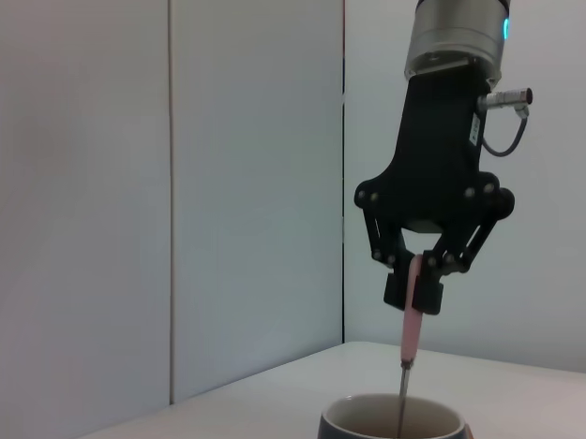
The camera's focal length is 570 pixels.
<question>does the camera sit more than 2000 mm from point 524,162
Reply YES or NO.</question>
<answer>NO.</answer>
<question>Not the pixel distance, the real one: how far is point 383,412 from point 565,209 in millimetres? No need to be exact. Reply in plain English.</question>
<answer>Point 383,412 and point 565,209 sit about 539 mm from each other.</answer>
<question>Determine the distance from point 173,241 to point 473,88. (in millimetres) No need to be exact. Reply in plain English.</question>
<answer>Point 473,88 lies at a distance from point 173,241 of about 369 mm.</answer>
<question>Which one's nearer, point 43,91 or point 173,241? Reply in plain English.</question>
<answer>In the comparison between point 43,91 and point 173,241, the closer to the camera is point 43,91.</answer>
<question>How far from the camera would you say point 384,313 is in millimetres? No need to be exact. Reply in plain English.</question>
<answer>In this image, the depth of point 384,313 is roughly 902 mm.</answer>
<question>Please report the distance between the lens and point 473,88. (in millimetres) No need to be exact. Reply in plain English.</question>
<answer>Along the camera's viewing axis, point 473,88 is 333 mm out.</answer>
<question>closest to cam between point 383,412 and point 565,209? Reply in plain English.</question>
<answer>Weighing point 383,412 against point 565,209 for camera distance, the nearer is point 383,412.</answer>
